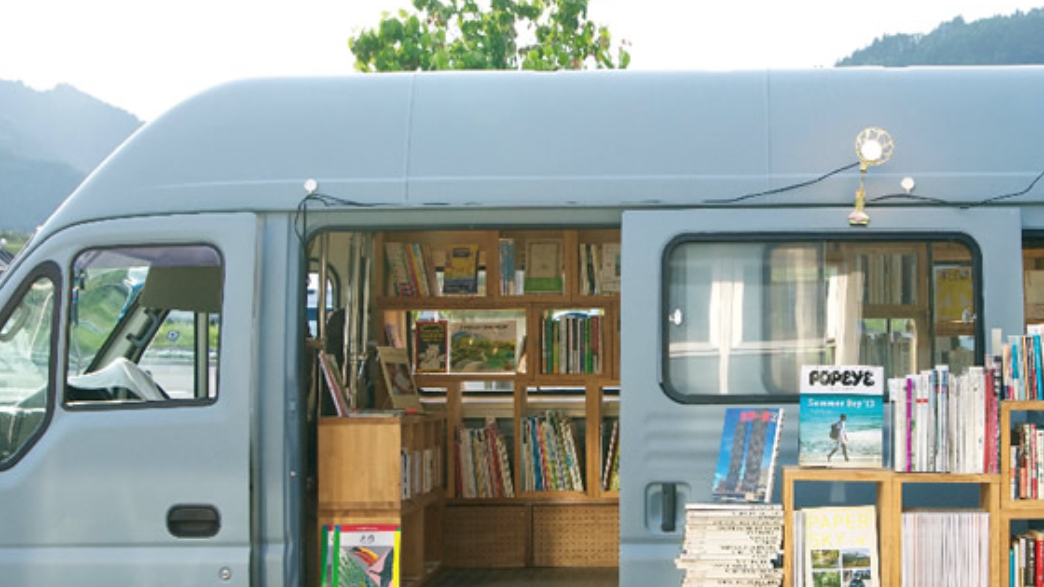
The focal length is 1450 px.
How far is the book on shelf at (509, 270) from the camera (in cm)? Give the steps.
Endpoints: (509, 237), (511, 295)
Real span ≈ 29.8 cm
Apparent span = √((511 − 509)² + (295 − 237)²) = 58 px
Distance = focal length × real span / apparent span = 1450 × 29.8 / 58 = 745.0 cm
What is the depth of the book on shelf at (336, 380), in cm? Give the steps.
Endpoints: (321, 350), (346, 416)
Real span ≈ 29.1 cm
Apparent span = √((346 − 321)² + (416 − 350)²) = 71 px
Distance = focal length × real span / apparent span = 1450 × 29.1 / 71 = 594.3 cm
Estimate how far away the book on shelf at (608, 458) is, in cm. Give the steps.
Endpoints: (610, 417), (609, 491)
Real span ≈ 38.4 cm
Apparent span = √((610 − 609)² + (491 − 417)²) = 74 px
Distance = focal length × real span / apparent span = 1450 × 38.4 / 74 = 752.4 cm
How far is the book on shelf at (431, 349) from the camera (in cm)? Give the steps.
Endpoints: (431, 319), (431, 372)
Real span ≈ 28.7 cm
Apparent span = 372 − 319 = 53 px
Distance = focal length × real span / apparent span = 1450 × 28.7 / 53 = 785.2 cm
